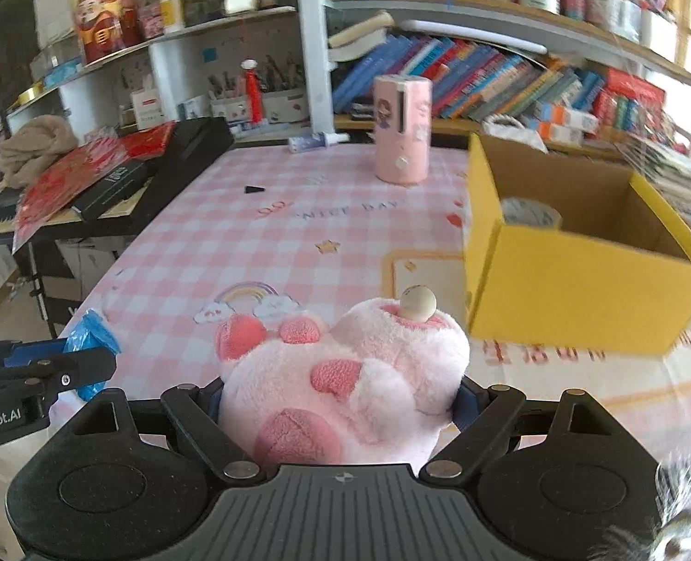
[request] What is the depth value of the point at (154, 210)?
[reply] 19.8 in
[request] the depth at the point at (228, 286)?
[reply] 14.1 in
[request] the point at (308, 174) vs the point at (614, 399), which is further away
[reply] the point at (308, 174)
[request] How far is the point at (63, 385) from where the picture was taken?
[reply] 4.7 in
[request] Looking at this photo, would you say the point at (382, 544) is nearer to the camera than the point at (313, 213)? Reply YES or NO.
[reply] YES
